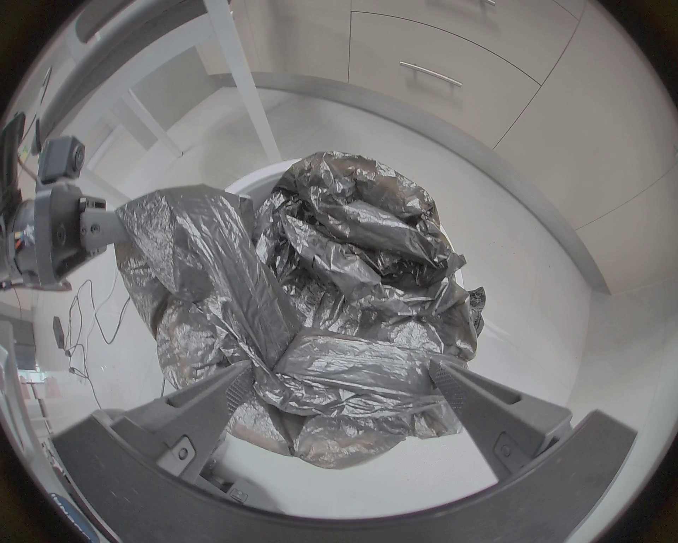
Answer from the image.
The range from the camera to the point at (248, 149) is 46.4 cm.
The range from the camera to the point at (413, 149) is 46.4 cm.
The range from the camera to the point at (506, 308) is 35.6 cm.
The range from the camera to the point at (338, 210) is 12.4 cm.
The range from the camera to the point at (426, 234) is 11.9 cm.
